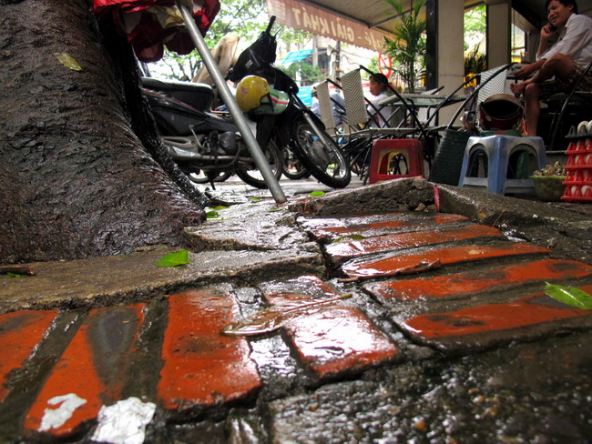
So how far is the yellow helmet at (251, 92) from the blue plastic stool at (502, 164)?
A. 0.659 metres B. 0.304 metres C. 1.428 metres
C
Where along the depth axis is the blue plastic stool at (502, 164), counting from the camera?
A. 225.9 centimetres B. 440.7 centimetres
A
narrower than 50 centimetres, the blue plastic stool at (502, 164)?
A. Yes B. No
A
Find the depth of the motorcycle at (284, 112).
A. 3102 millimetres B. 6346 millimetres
A
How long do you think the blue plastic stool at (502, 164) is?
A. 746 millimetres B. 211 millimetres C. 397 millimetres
C
